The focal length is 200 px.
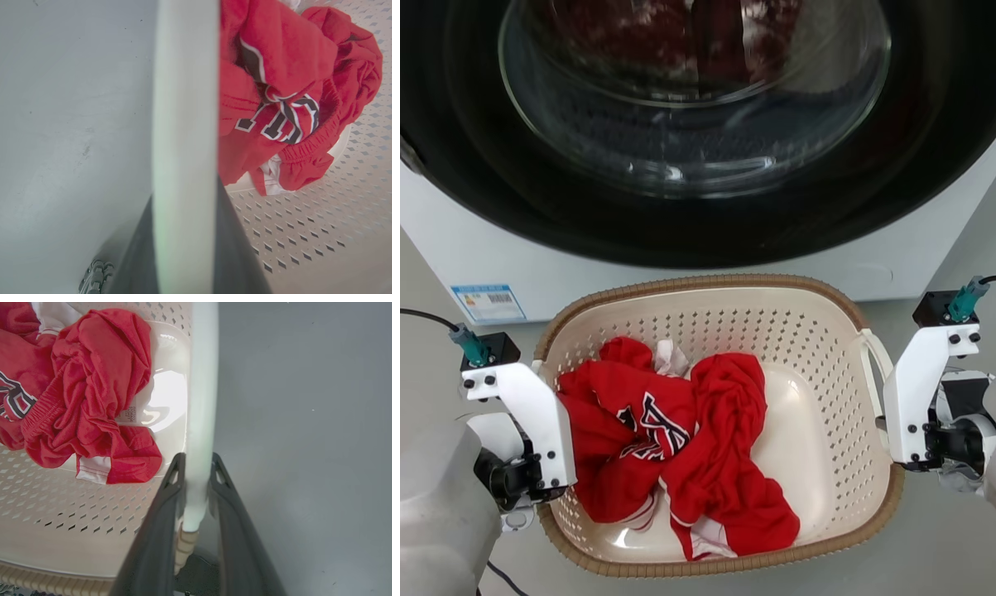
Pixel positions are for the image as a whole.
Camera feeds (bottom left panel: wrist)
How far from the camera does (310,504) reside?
42.9 centimetres

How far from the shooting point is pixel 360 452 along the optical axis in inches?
15.61

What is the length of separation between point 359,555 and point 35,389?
65.4cm

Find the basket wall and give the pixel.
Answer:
(15, 498)

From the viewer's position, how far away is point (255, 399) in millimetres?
416

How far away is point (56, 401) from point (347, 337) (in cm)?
49.5

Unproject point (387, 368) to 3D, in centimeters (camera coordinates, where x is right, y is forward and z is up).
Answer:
(36.0, 36.3, 15.1)

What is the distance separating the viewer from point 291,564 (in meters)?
0.457

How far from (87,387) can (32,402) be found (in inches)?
2.75

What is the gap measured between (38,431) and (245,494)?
1.291ft

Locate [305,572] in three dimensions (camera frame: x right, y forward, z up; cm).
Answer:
(25.0, 45.3, -28.2)

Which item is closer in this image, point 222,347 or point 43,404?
point 43,404

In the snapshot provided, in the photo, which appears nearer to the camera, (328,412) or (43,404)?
(43,404)

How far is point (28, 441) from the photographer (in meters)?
0.241

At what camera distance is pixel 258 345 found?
394 millimetres

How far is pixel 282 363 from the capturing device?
39.3 centimetres

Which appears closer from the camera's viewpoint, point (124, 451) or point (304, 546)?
point (124, 451)

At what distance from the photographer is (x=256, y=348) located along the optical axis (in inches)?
15.57
